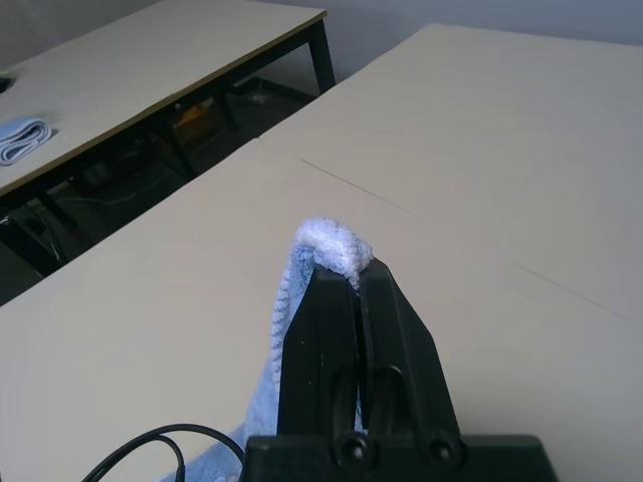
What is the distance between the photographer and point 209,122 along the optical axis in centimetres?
206.9

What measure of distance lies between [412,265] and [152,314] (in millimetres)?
298

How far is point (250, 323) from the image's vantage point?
42.3 cm

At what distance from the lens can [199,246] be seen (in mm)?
522

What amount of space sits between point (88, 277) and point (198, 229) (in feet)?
0.514

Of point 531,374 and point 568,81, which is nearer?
point 531,374

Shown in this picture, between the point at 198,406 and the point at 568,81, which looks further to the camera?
the point at 568,81

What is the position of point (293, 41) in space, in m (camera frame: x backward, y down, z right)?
(-1.041, -0.515, -0.057)

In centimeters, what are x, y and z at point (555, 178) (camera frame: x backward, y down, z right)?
(-45.8, -7.1, 27.2)

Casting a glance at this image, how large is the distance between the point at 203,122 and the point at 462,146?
1.769m

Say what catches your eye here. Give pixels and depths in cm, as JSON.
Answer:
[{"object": "folded pale cloth", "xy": [21, 139], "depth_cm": 91.5}]

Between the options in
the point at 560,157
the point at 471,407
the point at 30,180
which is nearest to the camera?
the point at 471,407

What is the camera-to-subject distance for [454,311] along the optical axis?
37.6 cm

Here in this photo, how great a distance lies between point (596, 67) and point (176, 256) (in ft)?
2.122

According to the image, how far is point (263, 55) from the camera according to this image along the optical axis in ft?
3.318

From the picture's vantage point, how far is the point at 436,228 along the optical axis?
17.65 inches

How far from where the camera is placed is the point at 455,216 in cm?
45.4

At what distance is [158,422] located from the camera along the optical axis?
0.376 m
